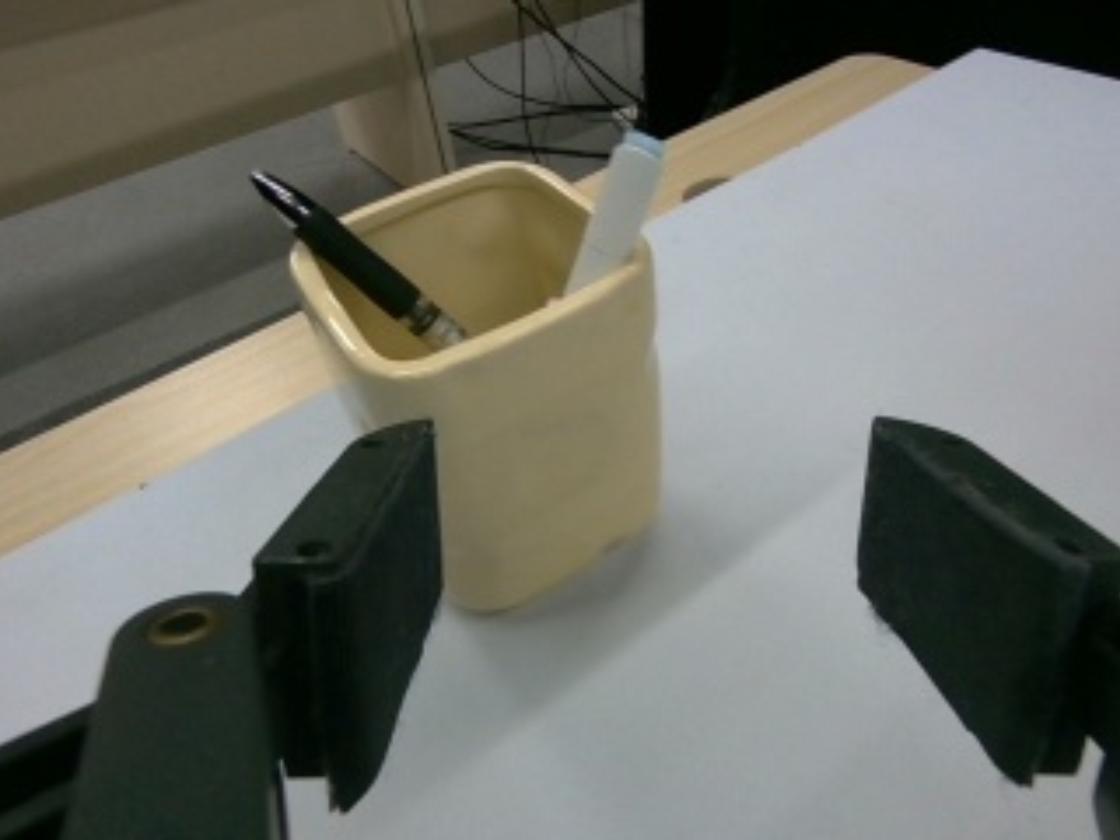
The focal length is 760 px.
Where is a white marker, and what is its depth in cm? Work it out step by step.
Pixel: (621, 201)
Endpoints: (597, 277), (646, 135)
Apparent size = √((646 − 597)² + (277 − 135)²) = 150 px
Physical size ≈ 3.5 cm
Depth = focal length × physical size / apparent size = 760 × 3.5 / 150 = 17.7 cm
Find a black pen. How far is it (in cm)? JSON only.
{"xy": [348, 253], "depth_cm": 21.2}
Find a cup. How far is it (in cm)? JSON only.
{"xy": [498, 404], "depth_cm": 18.5}
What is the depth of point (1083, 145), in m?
0.43
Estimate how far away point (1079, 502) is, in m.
0.27
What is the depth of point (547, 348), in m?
0.18
